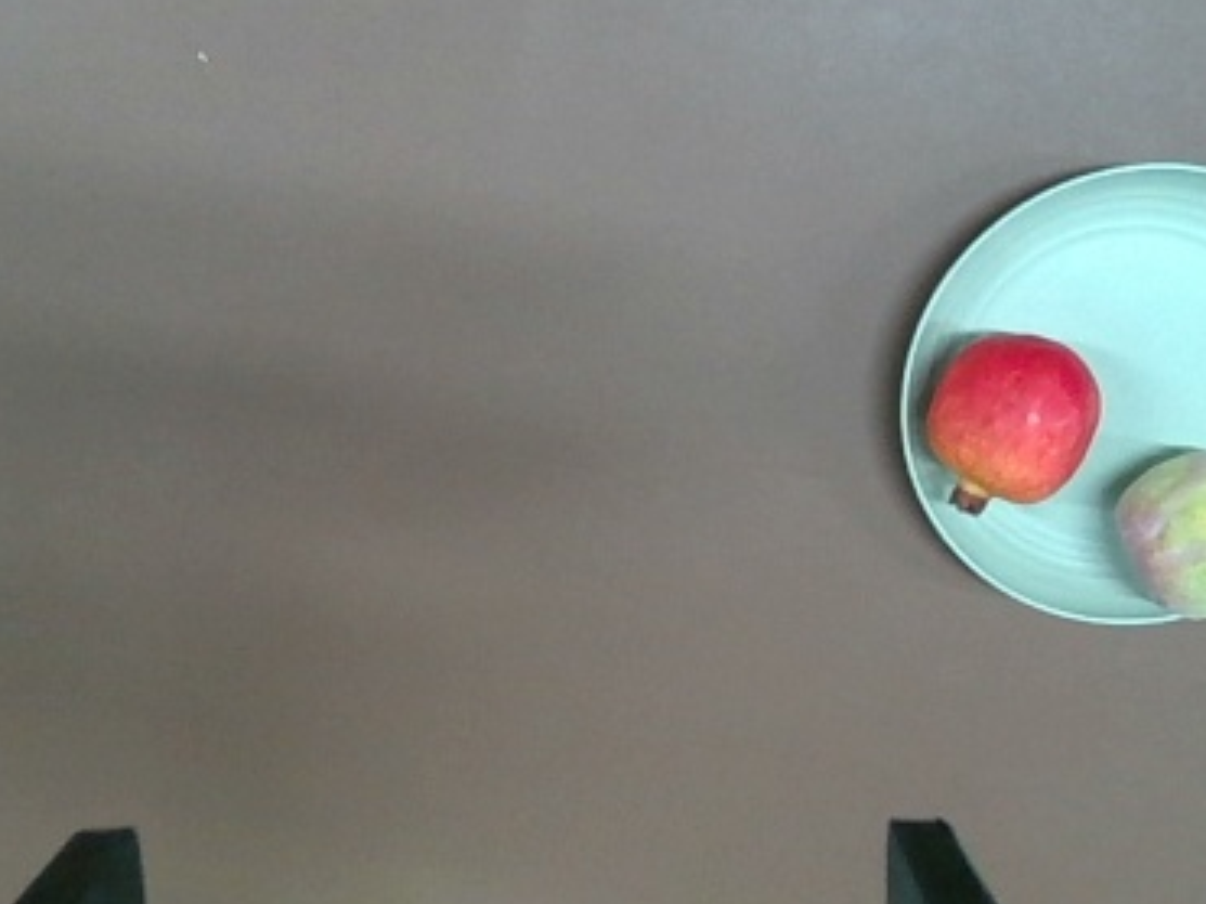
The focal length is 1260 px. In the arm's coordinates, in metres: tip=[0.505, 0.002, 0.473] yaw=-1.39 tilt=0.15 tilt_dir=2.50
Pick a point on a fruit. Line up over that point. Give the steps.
Fruit: pixel (1015, 401)
Spot straight below the gripper: (674, 301)
Offset right in the picture ≈ 0.151 m
Offset up in the picture ≈ -0.034 m
Picture right, in the arm's axes = (cos(yaw), sin(yaw)) = (cos(-1.39), sin(-1.39)) = (0.180, -0.984)
Picture up, in the arm's axes = (-sin(yaw), cos(yaw)) = (0.984, 0.180)
Move = offset right × picture right + offset up × picture up = 0.151 × (0.180, -0.984) + (-0.034) × (0.984, 0.180) = (-0.006, -0.155) m
Goal = tip + move = (0.505, 0.002) + (-0.006, -0.155) = (0.499, -0.153) m
Distance to move = √((-0.006)² + (-0.155)²) = 0.155 m
Already lined up (within 0.02 m)? 0.155 ≥ 0.02, so no
